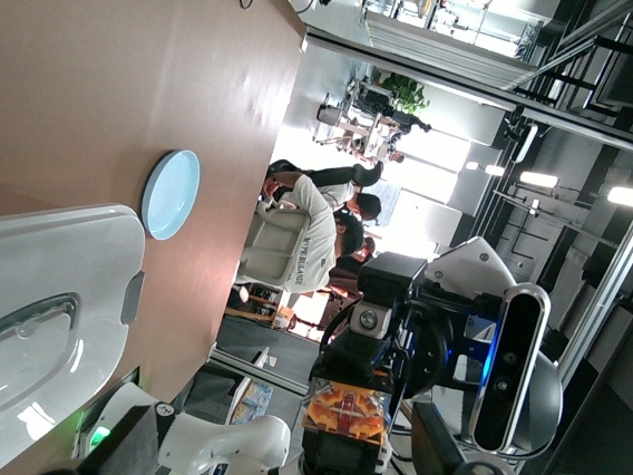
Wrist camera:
Input: In this picture, how far from the camera is pixel [226, 277]? Roughly is fine.
Output: Roughly 1.49 m.
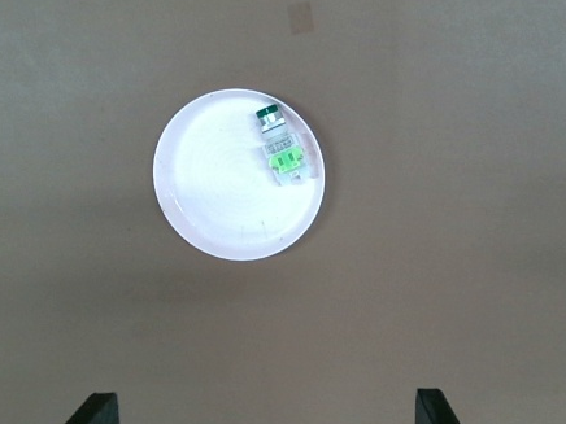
Input: In this picture, how far from the camera is pixel [81, 353]? Roughly is fine.
Output: Roughly 0.62 m.
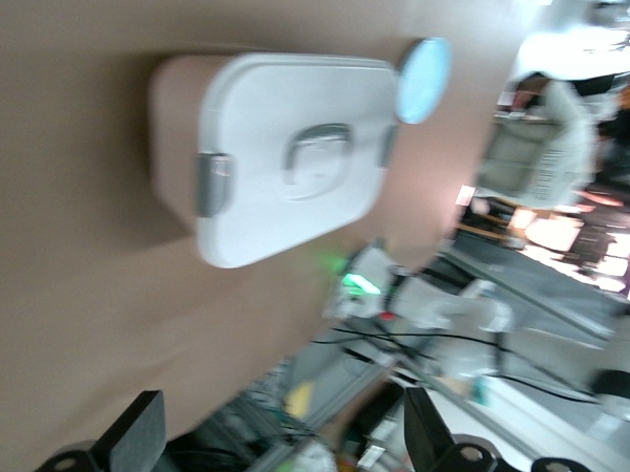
Input: In this picture, how far from the camera is pixel [425, 17]? Roughly is fine.
Output: Roughly 0.82 m.
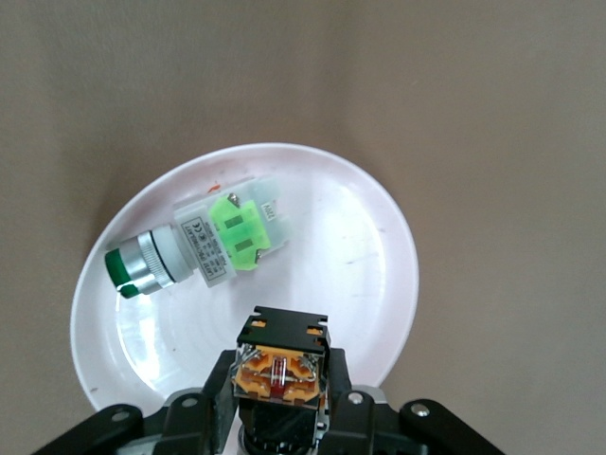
Input: In this picture, how far from the camera is pixel [425, 400]? Roughly is fine.
Output: Roughly 0.11 m.
